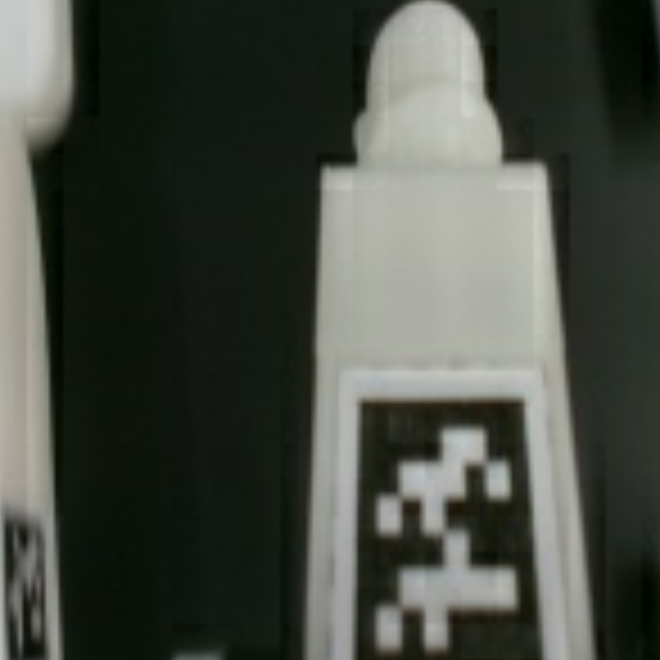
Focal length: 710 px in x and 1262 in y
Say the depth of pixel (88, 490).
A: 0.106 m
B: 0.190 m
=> B: 0.190 m
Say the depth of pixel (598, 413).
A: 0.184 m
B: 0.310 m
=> A: 0.184 m
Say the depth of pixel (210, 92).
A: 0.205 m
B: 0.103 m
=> A: 0.205 m
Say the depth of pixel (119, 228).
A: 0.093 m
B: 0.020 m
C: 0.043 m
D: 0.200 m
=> D: 0.200 m
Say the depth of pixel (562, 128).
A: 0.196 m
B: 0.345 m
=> A: 0.196 m
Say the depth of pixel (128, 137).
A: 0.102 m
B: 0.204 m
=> B: 0.204 m
